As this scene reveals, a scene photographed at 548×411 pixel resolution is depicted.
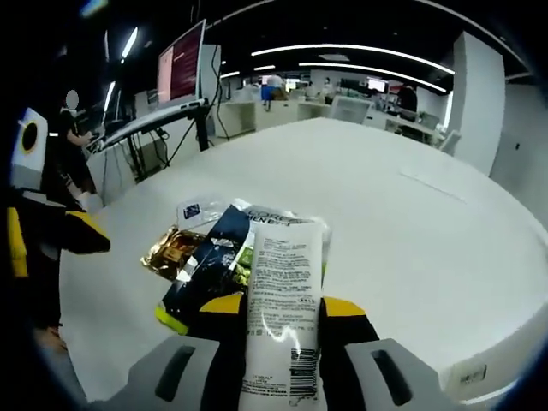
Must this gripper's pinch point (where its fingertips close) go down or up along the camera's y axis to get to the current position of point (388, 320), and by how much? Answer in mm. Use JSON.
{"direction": "down", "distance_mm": 25}

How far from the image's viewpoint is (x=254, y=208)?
0.21 m

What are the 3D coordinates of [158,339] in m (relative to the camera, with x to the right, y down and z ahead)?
(-0.095, 0.095, 0.089)

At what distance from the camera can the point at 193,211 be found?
0.21 meters

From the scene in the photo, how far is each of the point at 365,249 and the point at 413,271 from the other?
57 mm

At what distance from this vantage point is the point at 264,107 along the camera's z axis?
7.988 feet

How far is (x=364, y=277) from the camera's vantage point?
5.40 inches

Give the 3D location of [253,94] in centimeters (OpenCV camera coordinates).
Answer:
(-50.8, -203.2, 257.6)

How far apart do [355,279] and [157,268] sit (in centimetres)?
18.4

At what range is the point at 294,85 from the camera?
4320 mm

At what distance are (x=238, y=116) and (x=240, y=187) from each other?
3.54m

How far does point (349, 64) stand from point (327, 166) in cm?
537.4

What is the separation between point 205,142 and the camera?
0.58 metres

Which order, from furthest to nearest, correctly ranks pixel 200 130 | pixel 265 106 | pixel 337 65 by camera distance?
1. pixel 337 65
2. pixel 265 106
3. pixel 200 130

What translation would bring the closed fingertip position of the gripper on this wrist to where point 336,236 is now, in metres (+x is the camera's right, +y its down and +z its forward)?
(0.041, -0.033, 0.050)

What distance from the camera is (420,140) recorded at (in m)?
2.24

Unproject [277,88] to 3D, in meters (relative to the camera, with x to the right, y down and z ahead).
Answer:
(-0.094, -1.962, 2.349)

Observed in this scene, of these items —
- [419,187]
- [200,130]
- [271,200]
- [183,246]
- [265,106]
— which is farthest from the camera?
[265,106]

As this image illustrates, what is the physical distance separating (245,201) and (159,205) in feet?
0.45

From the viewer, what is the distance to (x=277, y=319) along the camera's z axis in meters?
0.09

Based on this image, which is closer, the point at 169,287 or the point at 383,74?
the point at 169,287

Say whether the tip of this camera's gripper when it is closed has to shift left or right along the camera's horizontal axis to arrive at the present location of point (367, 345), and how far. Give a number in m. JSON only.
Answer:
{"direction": "right", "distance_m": 0.022}

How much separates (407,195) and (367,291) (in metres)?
0.20

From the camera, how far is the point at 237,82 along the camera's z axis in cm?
414.9

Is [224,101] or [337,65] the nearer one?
[224,101]

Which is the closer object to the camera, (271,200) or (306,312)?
(306,312)

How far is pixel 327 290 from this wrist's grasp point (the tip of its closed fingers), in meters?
0.02
